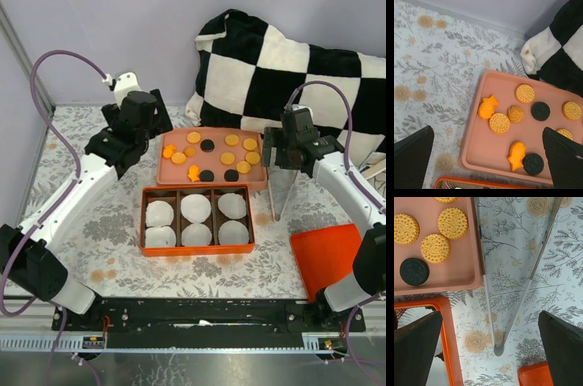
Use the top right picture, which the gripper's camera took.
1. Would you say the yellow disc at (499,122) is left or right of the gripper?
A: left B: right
B: right
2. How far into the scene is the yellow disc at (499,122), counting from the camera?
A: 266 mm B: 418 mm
B: 418 mm
